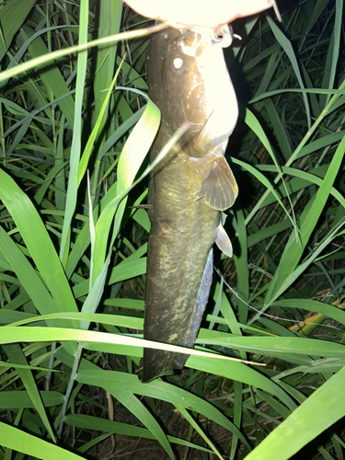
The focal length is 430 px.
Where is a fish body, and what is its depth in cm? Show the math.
Location: (187, 189)
Endpoints: (170, 371), (198, 34)
Span in the image = sqrt((198 - 170)**2 + (371 - 34)**2) = 338 px
Real span ~ 46.0 cm
Distance from the camera = focal length * real span / span in the image = 430 * 46.0 / 338 = 58.5 cm
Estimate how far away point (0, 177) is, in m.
0.662
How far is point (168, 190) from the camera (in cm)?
60.7
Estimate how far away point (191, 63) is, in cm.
52.2
